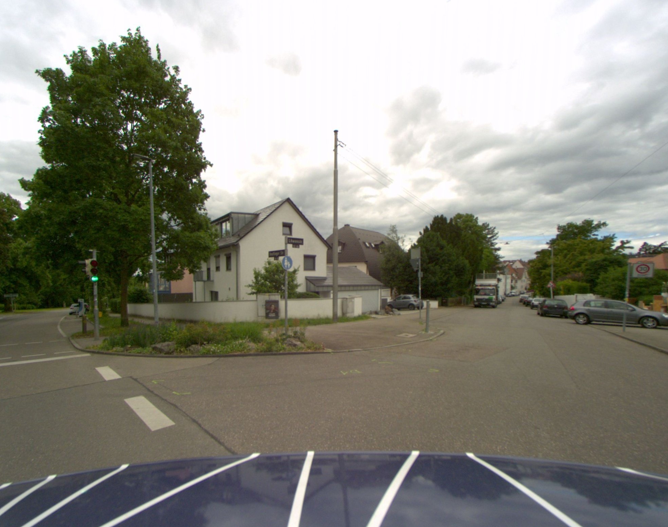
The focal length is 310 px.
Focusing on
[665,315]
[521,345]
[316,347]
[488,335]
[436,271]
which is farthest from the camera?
[436,271]

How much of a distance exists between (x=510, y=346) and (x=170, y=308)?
18.9 metres

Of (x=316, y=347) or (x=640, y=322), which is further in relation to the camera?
(x=640, y=322)

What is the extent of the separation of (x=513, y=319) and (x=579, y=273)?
126 ft

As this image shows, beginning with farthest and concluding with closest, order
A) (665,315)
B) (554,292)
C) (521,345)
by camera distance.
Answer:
(554,292)
(665,315)
(521,345)

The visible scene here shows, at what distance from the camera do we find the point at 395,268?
37.0 meters

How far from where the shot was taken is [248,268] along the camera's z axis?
22192mm

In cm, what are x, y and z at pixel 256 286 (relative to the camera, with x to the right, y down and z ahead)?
(-486, 142, 1873)

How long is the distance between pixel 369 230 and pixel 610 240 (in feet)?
123

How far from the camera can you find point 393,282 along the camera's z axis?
36626 millimetres

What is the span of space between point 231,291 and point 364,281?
12.2 metres

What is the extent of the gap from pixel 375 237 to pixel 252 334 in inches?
1538

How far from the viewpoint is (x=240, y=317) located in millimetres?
15209

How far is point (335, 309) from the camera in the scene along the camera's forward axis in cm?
1647

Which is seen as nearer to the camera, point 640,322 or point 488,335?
point 488,335

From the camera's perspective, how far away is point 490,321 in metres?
17.8

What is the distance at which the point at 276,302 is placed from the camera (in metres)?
14.8

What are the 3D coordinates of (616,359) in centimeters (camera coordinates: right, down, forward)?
(707, 246, 815)

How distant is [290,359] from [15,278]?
214 feet

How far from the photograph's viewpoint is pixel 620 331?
1483cm

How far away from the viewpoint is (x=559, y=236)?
5546 centimetres

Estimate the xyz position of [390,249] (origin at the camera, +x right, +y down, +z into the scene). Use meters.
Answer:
(6.54, -1.58, 38.02)

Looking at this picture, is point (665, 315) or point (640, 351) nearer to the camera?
point (640, 351)
